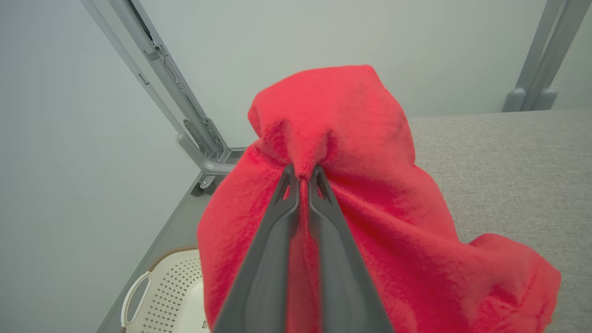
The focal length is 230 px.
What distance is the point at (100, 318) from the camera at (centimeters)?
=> roughly 54.8 centimeters
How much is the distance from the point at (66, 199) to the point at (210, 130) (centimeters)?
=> roughly 51.8 centimeters
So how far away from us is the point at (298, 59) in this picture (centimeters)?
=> roughly 65.1 centimeters
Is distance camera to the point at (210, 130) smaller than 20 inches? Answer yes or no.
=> no
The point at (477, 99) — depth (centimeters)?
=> roughly 61.0 centimeters
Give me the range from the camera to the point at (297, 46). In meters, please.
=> roughly 0.625 meters
